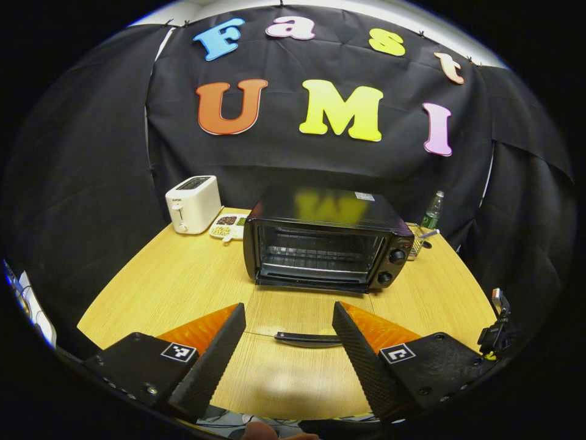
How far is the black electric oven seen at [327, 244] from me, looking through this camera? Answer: I'd say 48.7 cm.
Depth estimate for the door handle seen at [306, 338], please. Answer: Looks like 27.4 cm.
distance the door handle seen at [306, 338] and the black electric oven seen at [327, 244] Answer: 26.8 cm
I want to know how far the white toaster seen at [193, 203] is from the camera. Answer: Estimated at 51.9 cm.
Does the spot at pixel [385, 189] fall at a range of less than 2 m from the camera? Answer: yes
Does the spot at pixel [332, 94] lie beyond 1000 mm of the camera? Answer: no
